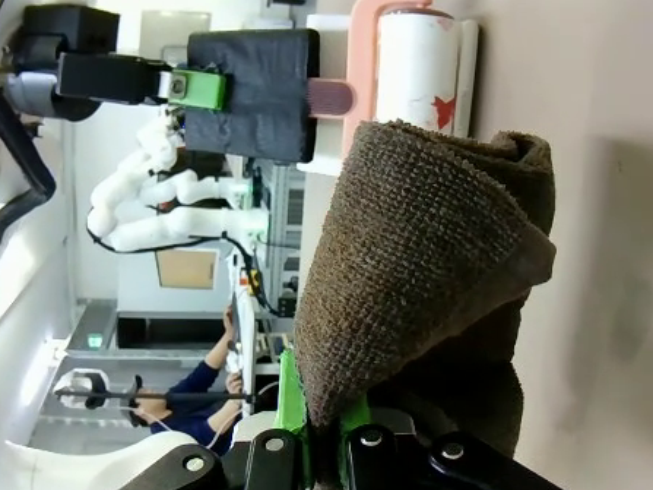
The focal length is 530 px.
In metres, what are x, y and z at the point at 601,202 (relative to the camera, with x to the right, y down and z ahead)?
(0.116, -0.017, 0.205)

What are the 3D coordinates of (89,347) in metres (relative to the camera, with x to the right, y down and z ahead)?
(-2.557, 1.135, 5.352)

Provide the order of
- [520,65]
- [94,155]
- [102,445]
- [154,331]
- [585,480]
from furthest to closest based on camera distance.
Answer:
[154,331] > [94,155] > [102,445] > [520,65] > [585,480]

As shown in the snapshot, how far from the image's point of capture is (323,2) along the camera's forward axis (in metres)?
0.69

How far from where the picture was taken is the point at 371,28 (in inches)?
11.87

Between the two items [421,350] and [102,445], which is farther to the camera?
[102,445]

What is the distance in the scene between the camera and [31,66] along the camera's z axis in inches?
13.39

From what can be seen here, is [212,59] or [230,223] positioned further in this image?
[230,223]

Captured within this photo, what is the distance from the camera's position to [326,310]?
132 millimetres

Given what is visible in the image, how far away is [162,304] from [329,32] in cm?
592.5

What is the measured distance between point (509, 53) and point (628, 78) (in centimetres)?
9.7

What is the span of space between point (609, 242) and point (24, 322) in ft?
15.86

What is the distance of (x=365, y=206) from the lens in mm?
129

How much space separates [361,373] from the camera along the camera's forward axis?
0.415 feet

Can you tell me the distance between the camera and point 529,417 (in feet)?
0.82

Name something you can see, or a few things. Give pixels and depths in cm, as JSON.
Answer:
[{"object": "cloth", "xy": [428, 253], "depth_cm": 12.3}]

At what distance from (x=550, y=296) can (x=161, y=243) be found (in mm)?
1996

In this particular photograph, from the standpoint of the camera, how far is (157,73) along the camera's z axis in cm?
32.5
